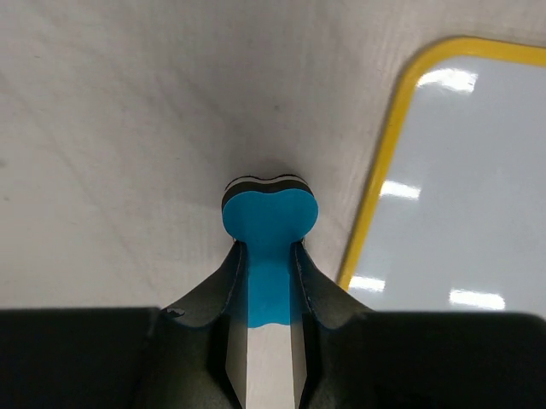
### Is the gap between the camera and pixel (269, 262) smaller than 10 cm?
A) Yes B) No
B

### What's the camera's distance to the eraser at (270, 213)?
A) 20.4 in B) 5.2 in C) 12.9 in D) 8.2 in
B

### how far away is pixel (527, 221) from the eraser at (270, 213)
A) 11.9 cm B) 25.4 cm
A

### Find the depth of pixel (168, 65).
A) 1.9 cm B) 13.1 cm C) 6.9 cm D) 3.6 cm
B

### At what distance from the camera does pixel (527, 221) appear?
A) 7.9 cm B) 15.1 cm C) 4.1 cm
B

